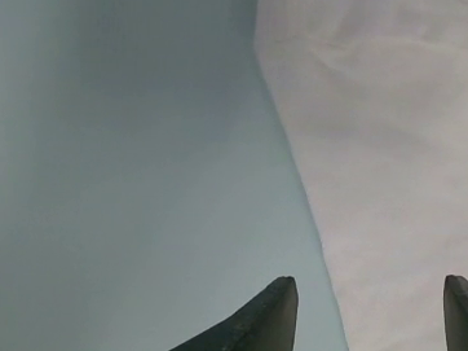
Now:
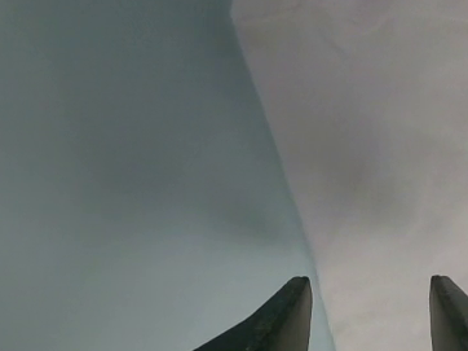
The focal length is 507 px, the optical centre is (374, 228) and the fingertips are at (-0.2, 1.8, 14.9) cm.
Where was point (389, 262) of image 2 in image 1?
[380, 234]
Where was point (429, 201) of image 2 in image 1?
[406, 182]
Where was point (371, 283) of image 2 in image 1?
[367, 252]
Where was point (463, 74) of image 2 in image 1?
[417, 80]
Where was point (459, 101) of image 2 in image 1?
[418, 102]
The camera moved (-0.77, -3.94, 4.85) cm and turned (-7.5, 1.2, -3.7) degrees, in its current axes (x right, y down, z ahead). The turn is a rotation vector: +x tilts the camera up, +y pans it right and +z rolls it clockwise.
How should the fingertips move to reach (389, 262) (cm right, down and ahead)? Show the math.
Match in image 1: (380, 234)
Lens distortion: small
With the camera's turn undone = (380, 234) rotated by (7.5, -1.2, 3.7) degrees = (371, 167)
Shift in y = 167 − 262 = -95 px
Pixels from centre = 167 − 228 = -61 px
Depth = (focal length × move down − pixels from centre × move ahead) / shift = (507 × (-3.94) − (-61) × 4.85) / (-95) = (-1997.58 − (-295.85)) / (-95) = -1701.73 / (-95) = 17.9 cm
Right of the camera = (x − centre x) × depth / focal length = (389 − 374) × 17.9 / 507 = 0.5 cm
Down from the camera = (y − centre y) × depth / focal length = (262 − 228) × 17.9 / 507 = 1.2 cm
Offset = (right, down, depth) − fingertips = (0.5, 1.2, 17.9) − (-0.2, 1.8, 14.9) = (0.7, -0.6, 3.0) cm
Between the fingers? no
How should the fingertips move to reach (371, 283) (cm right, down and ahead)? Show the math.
Match in image 1: (367, 252)
Lens distortion: small
With the camera's turn undone = (367, 252) rotated by (7.5, -1.2, 3.7) degrees = (357, 185)
Shift in y = 185 − 283 = -98 px
Pixels from centre = 185 − 228 = -43 px
Depth = (focal length × move down − pixels from centre × move ahead) / shift = (507 × (-3.94) − (-43) × 4.85) / (-98) = (-1997.58 − (-208.55)) / (-98) = -1789.03 / (-98) = 18.3 cm
Right of the camera = (x − centre x) × depth / focal length = (371 − 374) × 18.3 / 507 = -0.1 cm
Down from the camera = (y − centre y) × depth / focal length = (283 − 228) × 18.3 / 507 = 2.0 cm
Offset = (right, down, depth) − fingertips = (-0.1, 2.0, 18.3) − (-0.2, 1.8, 14.9) = (0.1, 0.2, 3.4) cm
Between the fingers? no
